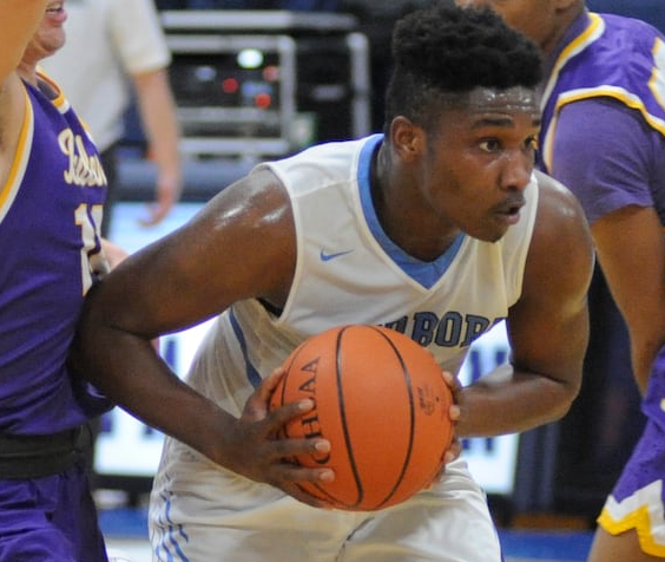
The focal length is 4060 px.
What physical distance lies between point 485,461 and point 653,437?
712cm

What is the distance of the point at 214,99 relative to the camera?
17949mm

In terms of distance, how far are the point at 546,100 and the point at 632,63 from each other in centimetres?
17

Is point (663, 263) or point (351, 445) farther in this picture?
point (663, 263)

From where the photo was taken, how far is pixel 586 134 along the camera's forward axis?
7021mm

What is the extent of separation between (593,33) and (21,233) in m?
1.67

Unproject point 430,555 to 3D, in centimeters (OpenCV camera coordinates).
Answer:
(16, 44, 652)

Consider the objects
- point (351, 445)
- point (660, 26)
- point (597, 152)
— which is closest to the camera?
point (351, 445)

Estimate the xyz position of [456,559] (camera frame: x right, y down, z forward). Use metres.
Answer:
(0.20, 0.45, 6.52)

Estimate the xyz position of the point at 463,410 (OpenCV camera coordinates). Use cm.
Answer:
(20, 20, 625)

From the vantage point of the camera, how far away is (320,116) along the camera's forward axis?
18.0 m

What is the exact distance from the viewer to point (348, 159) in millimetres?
6474

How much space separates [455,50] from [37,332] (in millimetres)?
758

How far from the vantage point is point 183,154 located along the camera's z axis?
18.1 m

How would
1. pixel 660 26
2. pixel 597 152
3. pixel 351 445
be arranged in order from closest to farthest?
pixel 351 445, pixel 597 152, pixel 660 26

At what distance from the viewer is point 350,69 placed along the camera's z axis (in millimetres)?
18062

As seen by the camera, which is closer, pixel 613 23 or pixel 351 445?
pixel 351 445

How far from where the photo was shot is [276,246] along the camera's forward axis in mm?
6239

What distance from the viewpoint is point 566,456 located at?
14.3 meters

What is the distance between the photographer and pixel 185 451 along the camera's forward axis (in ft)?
22.2

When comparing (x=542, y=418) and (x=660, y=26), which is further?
(x=660, y=26)

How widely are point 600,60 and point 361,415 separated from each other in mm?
1514

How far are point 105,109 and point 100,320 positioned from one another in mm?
7467
